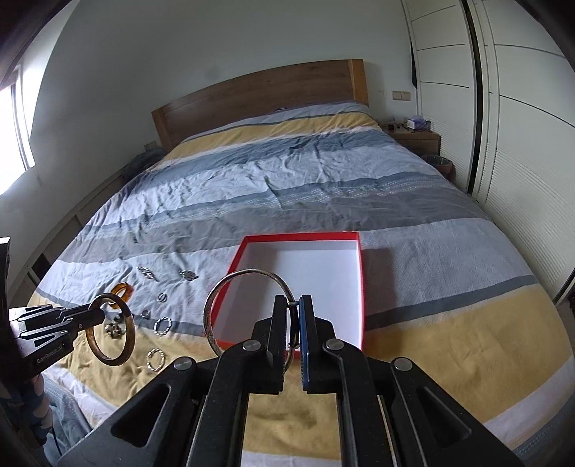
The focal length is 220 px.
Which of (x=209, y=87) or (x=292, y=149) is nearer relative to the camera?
(x=292, y=149)

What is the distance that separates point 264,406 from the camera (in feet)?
0.683

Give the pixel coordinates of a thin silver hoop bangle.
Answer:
(230, 284)

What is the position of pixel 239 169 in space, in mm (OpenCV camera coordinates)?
(-222, -316, 872)

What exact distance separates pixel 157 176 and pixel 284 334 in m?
1.455

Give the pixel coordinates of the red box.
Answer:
(358, 287)

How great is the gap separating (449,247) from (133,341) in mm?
486

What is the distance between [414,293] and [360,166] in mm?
523

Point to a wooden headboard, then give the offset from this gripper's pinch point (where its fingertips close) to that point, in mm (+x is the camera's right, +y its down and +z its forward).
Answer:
(259, 101), offset (-266, -1176, 1349)

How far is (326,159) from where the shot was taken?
78.2 centimetres

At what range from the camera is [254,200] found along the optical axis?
23.97 inches

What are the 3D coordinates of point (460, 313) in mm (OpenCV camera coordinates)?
(241, 98, 240)

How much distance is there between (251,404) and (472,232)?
49.5 centimetres

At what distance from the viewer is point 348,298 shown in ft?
1.029

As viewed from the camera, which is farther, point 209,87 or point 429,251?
point 209,87

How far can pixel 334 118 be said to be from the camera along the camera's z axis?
1221 millimetres

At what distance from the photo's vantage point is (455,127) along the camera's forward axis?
104.5 centimetres

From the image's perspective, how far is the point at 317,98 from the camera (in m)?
1.450

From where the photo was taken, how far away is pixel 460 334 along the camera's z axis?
0.712 ft

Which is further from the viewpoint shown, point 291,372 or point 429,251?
point 429,251
